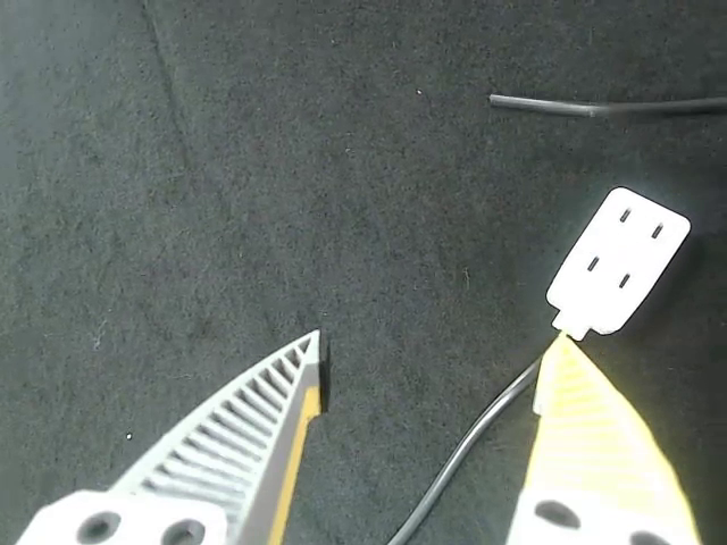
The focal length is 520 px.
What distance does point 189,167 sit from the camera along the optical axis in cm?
27.9

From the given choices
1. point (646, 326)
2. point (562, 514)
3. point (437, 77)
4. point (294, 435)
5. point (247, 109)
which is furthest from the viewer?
point (247, 109)

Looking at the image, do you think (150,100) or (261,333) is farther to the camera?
(150,100)

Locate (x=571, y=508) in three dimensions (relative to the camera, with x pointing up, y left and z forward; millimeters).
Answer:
(-33, -30, 71)

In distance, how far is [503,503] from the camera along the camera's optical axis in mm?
208

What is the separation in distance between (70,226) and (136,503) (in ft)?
0.852

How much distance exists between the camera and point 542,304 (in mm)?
216

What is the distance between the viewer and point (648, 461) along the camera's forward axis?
8.4 centimetres

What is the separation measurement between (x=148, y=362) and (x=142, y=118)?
137 mm

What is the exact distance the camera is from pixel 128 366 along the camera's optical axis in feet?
0.881

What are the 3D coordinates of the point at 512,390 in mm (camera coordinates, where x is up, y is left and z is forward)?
(-51, -67, 214)

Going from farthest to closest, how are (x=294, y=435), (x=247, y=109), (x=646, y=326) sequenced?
(x=247, y=109), (x=646, y=326), (x=294, y=435)

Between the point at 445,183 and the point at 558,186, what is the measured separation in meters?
0.048

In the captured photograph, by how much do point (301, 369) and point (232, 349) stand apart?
14.7 centimetres

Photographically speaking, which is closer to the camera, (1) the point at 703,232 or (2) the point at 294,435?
(2) the point at 294,435

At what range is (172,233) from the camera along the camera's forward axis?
0.275 metres

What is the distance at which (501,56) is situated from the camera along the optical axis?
241mm

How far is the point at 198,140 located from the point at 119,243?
71mm

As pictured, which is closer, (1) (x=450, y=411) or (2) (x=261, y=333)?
(1) (x=450, y=411)

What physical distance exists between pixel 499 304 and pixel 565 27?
0.129m

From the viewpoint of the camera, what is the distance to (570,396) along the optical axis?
4.10 inches

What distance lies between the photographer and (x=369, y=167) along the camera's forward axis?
9.83 inches

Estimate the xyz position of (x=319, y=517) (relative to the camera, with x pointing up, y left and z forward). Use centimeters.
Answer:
(-11.0, 1.4, 22.8)
